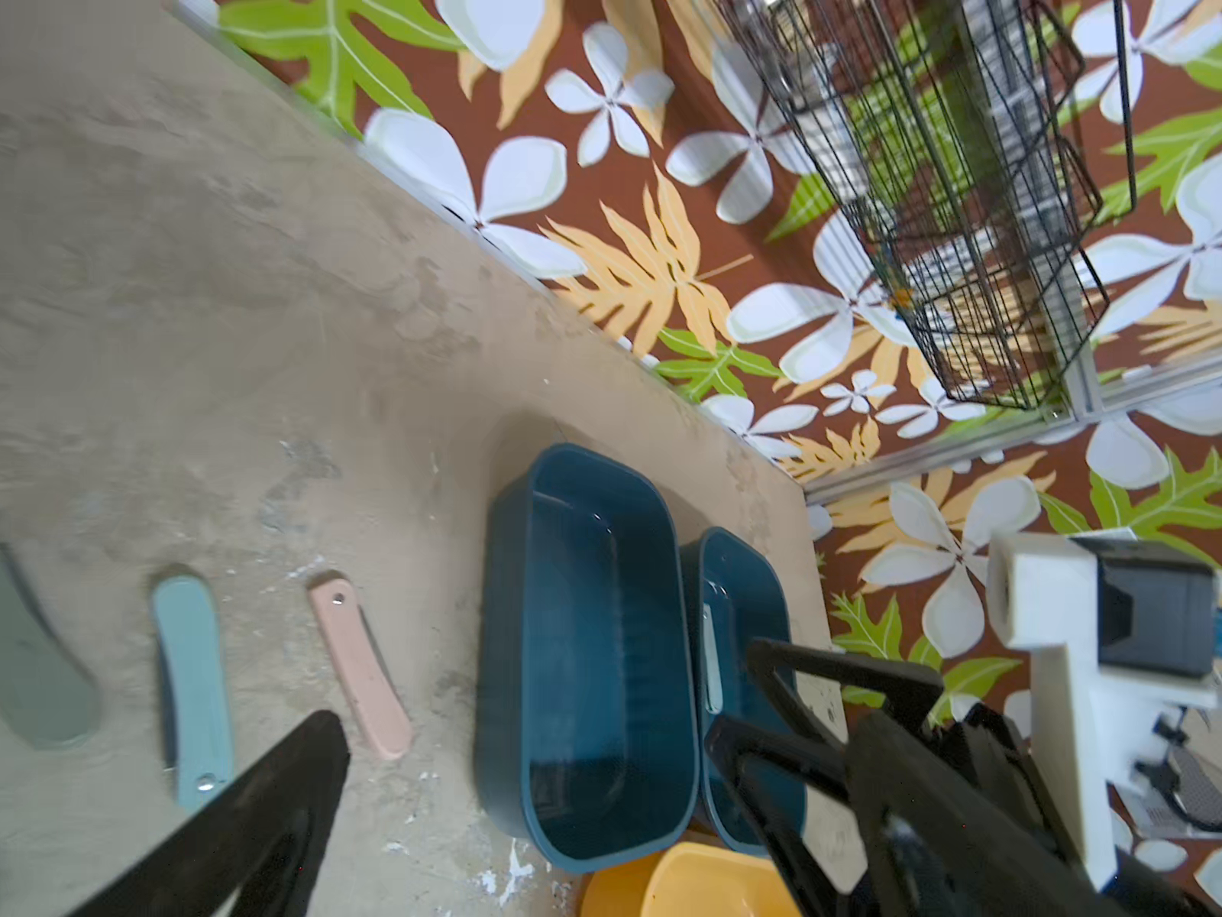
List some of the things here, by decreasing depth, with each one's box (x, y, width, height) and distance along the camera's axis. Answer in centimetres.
black wire basket: [719, 0, 389, 408], 40.5 cm
dark blue plastic bin: [474, 445, 226, 428], 38.5 cm
pink plastic strip: [309, 579, 104, 181], 28.5 cm
light blue plastic strip: [151, 575, 83, 236], 23.9 cm

